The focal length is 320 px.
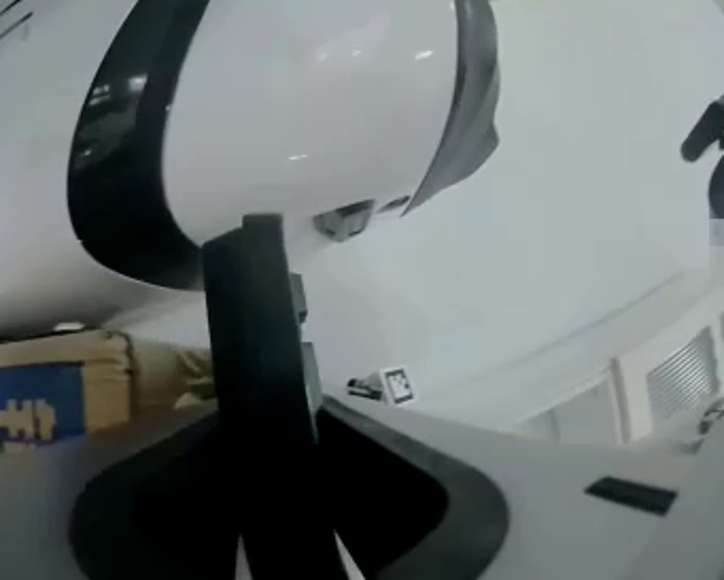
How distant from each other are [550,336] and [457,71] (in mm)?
728

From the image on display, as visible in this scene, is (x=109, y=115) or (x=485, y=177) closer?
(x=109, y=115)

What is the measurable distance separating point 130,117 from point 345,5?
0.719ft

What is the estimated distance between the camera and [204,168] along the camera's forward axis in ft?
0.81

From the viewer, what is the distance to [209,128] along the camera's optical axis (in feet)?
0.75

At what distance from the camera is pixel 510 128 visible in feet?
2.82

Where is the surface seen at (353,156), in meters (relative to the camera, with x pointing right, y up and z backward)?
(-0.005, 0.133, -0.304)

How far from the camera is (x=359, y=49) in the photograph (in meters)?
0.24

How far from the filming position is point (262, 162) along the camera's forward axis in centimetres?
26.7

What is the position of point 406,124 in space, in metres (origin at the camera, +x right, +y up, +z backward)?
(0.049, 0.160, -0.293)

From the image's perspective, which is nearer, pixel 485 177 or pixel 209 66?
pixel 209 66

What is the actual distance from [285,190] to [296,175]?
0.02 meters

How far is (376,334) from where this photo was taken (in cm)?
78.5

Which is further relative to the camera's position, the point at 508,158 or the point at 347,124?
the point at 508,158

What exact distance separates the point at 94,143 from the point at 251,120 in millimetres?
148

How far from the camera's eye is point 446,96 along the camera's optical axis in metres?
0.28

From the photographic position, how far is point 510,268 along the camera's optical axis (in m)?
0.81

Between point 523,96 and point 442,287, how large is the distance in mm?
665

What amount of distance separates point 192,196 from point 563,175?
0.97m

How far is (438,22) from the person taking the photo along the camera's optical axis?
0.776 ft

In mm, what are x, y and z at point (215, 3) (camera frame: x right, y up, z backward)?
(-119, 258, -198)
